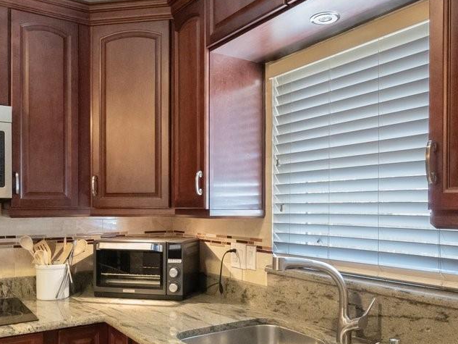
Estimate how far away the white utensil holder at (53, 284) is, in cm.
235.4
